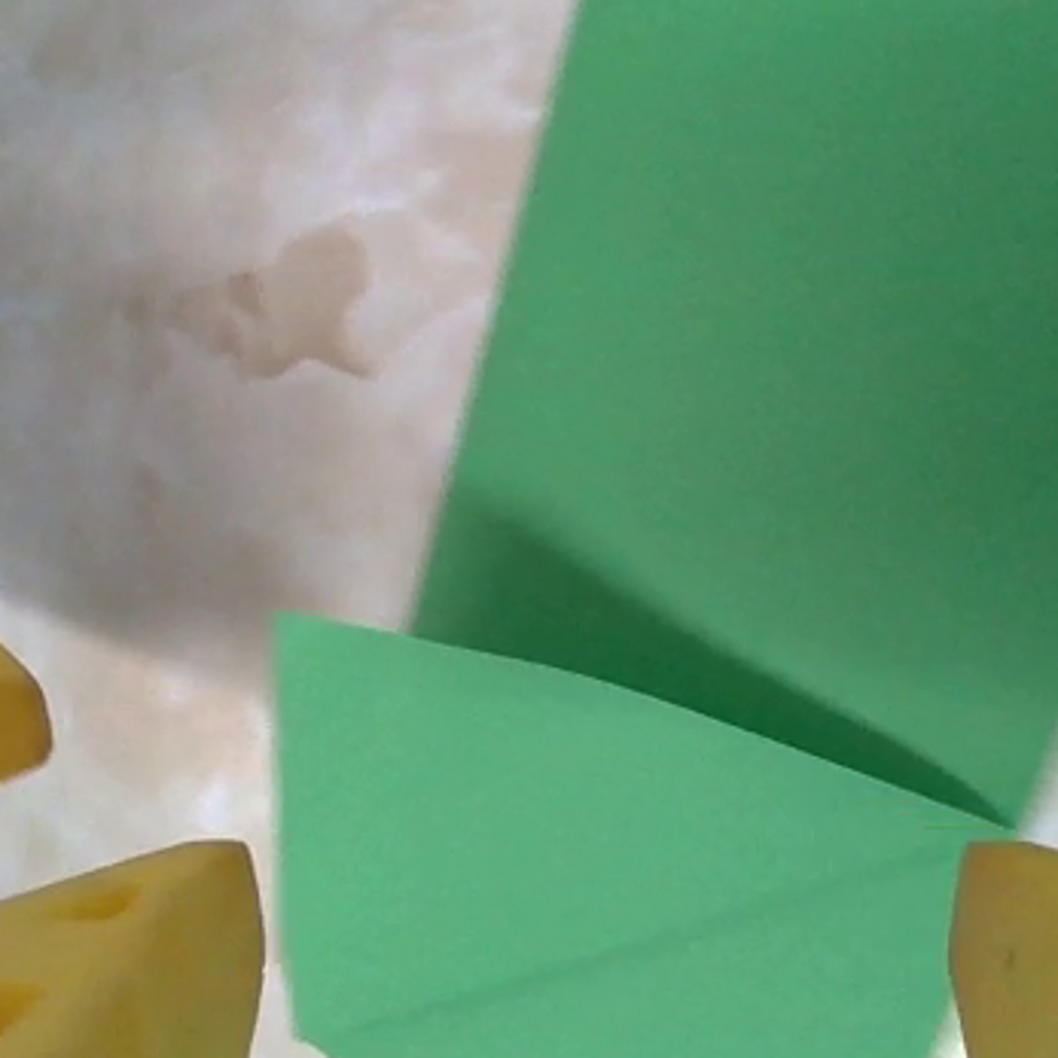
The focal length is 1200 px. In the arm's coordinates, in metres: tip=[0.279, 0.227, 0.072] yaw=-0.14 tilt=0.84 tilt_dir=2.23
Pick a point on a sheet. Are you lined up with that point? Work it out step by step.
Sheet: pixel (632, 897)
Going straight down, the gripper lands at: (937, 788)
Error right in the image ≈ -0.046 m
Error up in the image ≈ -0.021 m
Image right, in the arm's axes = (cos(yaw), sin(yaw)) = (cos(-0.14), sin(-0.14)) = (0.990, -0.140)
Image up, in the arm's axes = (-sin(yaw), cos(yaw)) = (0.140, 0.990)
Move = error right · image right + error up · image up = -0.046 · (0.990, -0.140) + (-0.021) · (0.140, 0.990) = (-0.048, -0.014) m
New position = tip + move = (0.279, 0.227) + (-0.048, -0.014) = (0.231, 0.213) m
Distance to move = √((-0.048)² + (-0.014)²) = 0.050 m
Lined up (within 0.02 m)? 0.050 ≥ 0.02, so no
